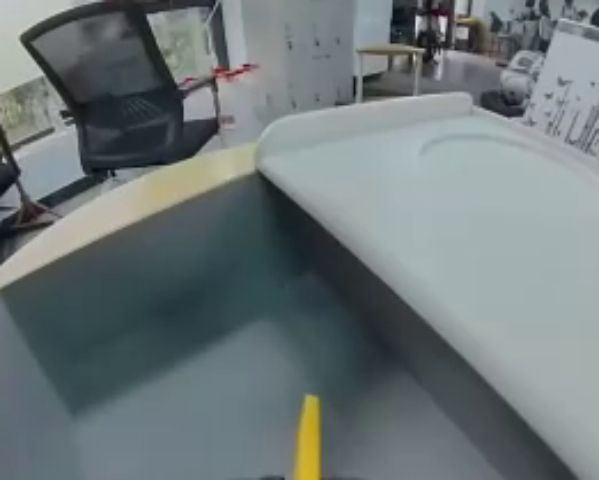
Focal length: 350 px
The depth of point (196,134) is 1.42 m.
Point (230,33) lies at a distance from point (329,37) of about 0.84 m.
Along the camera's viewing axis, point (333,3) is 2.74 m out.
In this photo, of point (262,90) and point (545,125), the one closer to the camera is point (545,125).
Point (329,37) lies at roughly 2.87 m from the camera.
